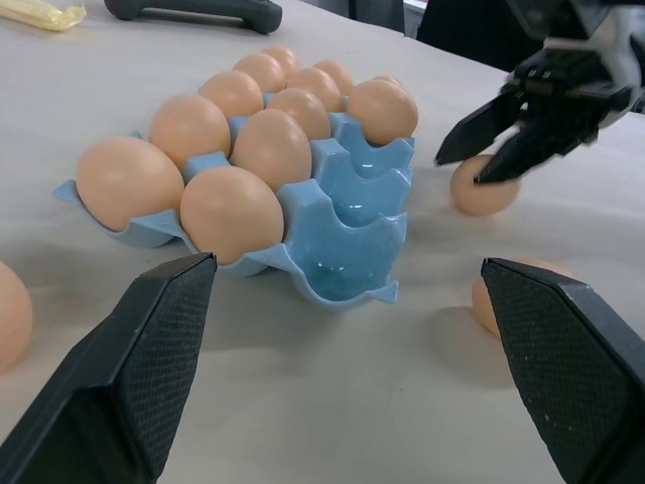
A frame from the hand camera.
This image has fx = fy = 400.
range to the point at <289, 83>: 28.1 cm
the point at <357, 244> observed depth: 17.9 cm
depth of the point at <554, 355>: 7.4 cm
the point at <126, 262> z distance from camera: 18.6 cm
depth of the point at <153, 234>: 17.0 cm
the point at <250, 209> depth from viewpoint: 15.7 cm
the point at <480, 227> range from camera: 26.5 cm
